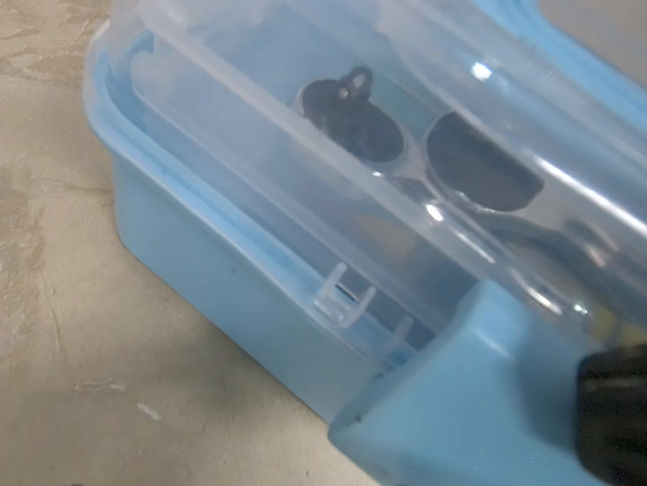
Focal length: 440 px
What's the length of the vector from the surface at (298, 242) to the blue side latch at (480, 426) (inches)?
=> approx 2.1 inches
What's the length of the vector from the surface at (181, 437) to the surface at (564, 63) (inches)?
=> approx 5.6 inches
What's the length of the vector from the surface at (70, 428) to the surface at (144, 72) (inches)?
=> approx 4.3 inches
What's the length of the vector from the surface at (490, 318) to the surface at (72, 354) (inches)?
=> approx 5.3 inches
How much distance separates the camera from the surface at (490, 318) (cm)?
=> Maybe 8.3 centimetres.
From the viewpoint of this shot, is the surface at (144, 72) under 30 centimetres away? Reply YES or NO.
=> YES.
